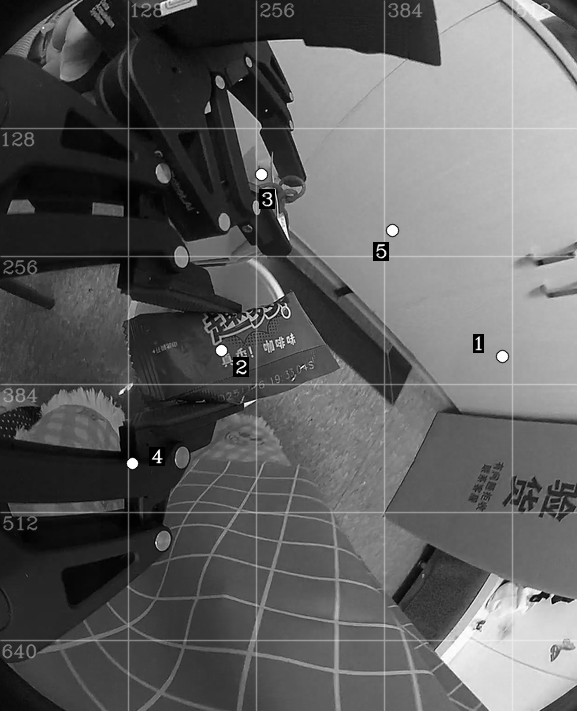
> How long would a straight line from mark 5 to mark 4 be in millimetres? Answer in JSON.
{"estimate_mm": 537}
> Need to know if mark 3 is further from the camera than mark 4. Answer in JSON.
{"estimate": true}
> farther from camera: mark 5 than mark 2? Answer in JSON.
{"estimate": true}
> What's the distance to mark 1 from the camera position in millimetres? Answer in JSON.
{"estimate_mm": 528}
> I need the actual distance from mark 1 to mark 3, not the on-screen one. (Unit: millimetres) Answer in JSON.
{"estimate_mm": 648}
